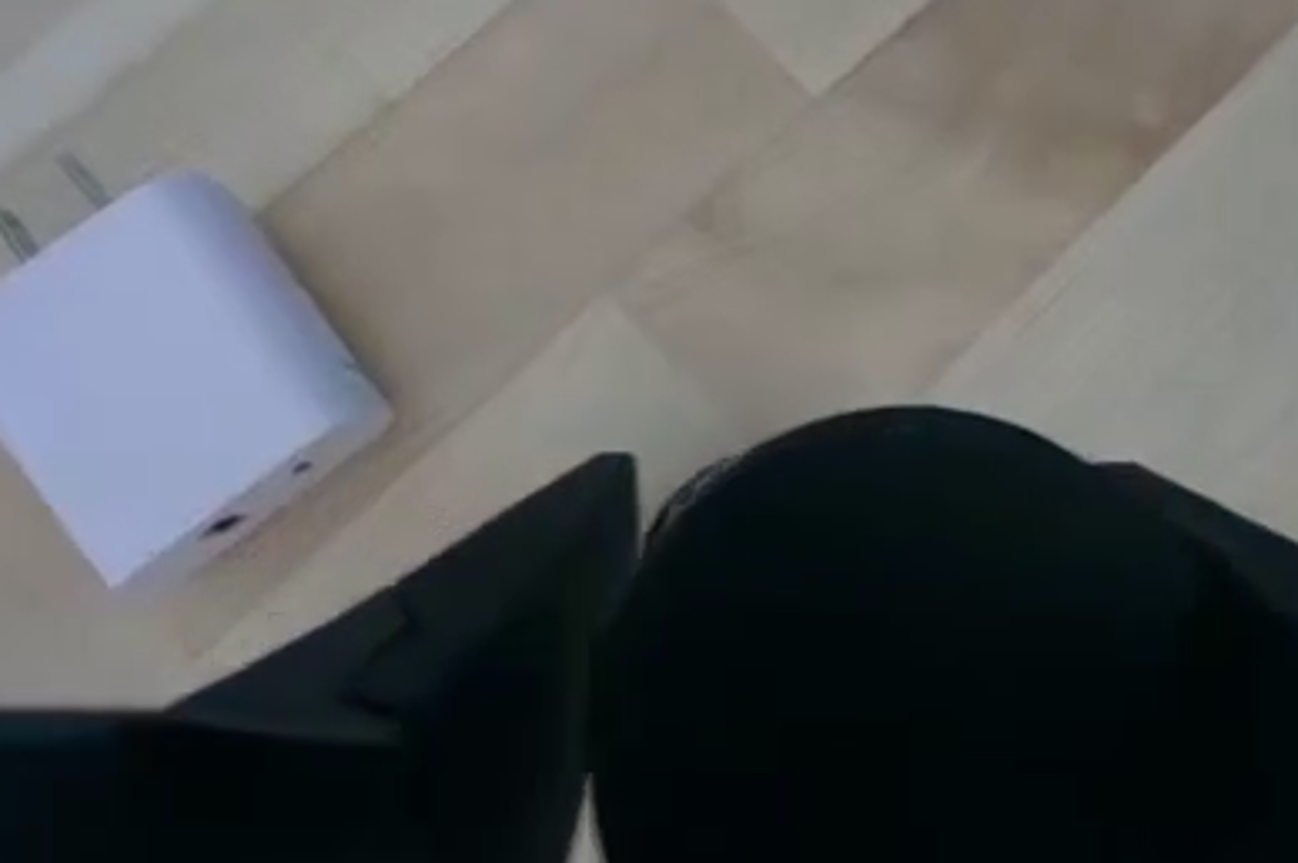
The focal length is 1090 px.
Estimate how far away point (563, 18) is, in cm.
18.2
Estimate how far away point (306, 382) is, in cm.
14.7
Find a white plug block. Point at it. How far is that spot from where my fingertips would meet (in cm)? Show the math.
Where the fingertips would meet: pixel (859, 504), depth ≈ 11.0 cm
White plug block: pixel (165, 382), depth ≈ 14.5 cm
Forward = object depth − fingertip depth = 14.5 − 11.0 = 3.5 cm
Right of the fingertips ≈ -9.0 cm
Down from the fingertips ≈ -1.0 cm
Distance = √(forward² + right² + down²) = √(3.5² + (-9.0)² + (-1.0)²) = 9.7 cm
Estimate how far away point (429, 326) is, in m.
0.174
